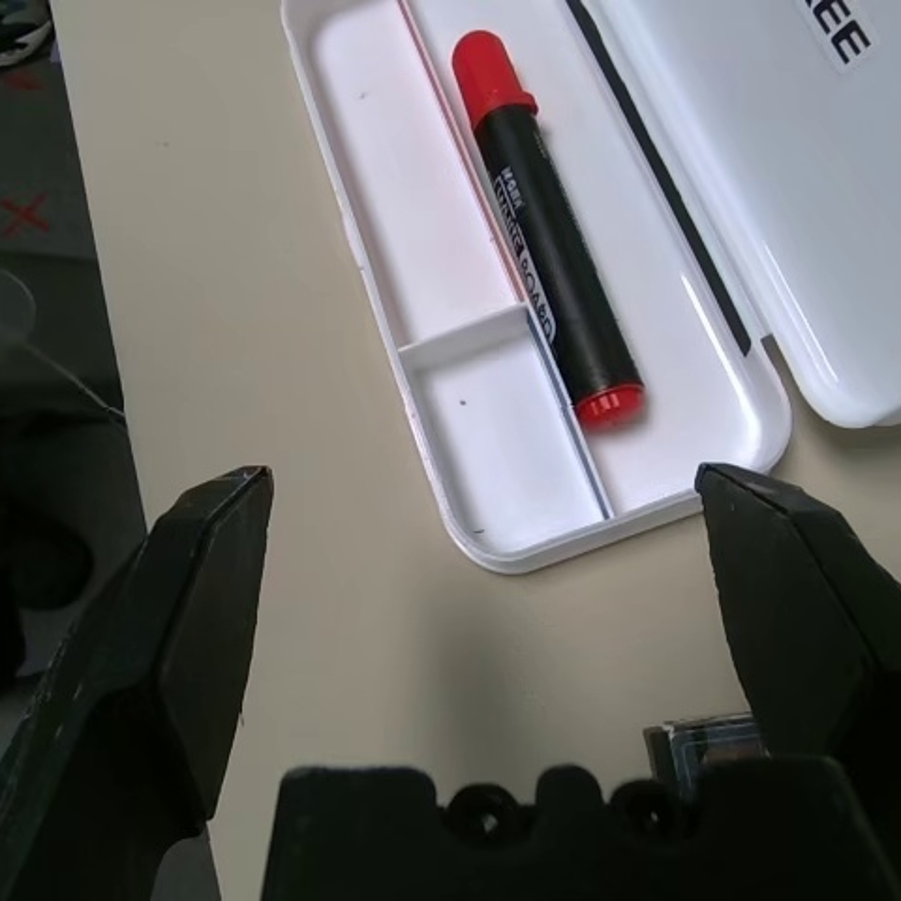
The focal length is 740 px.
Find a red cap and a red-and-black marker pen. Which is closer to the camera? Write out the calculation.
Red cap: at (487, 76), depth: about 21.2 cm
Red-and-black marker pen: at (558, 271), depth: about 19.2 cm
Comparison: 19.2 < 21.2
Answer: red-and-black marker pen
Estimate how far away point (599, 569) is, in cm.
18.9
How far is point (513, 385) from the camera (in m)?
0.20
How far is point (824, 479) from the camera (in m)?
0.18
